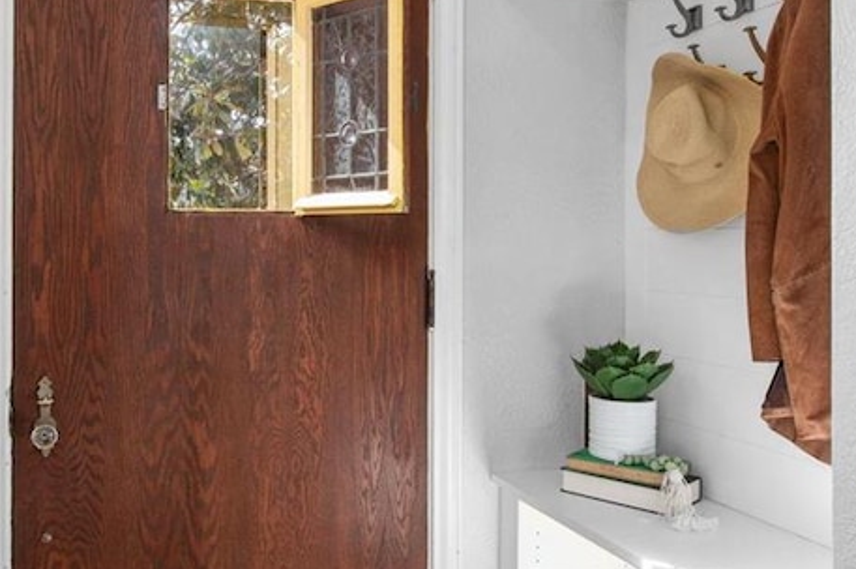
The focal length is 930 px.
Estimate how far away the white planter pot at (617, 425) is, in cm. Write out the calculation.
Edge pixels: (586, 429), (657, 429)
Physical span ≈ 15.4 cm
Apparent span = 657 − 586 = 71 px
Depth = focal length × physical span ÷ apparent span = 930 × 15.4 ÷ 71 = 201.7 cm
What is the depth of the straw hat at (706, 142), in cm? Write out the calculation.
Edge pixels: (708, 64), (684, 234)
Physical span ≈ 34.5 cm
Apparent span = √((708 − 684)² + (234 − 64)²) = 172 px
Depth = focal length × physical span ÷ apparent span = 930 × 34.5 ÷ 172 = 186.5 cm
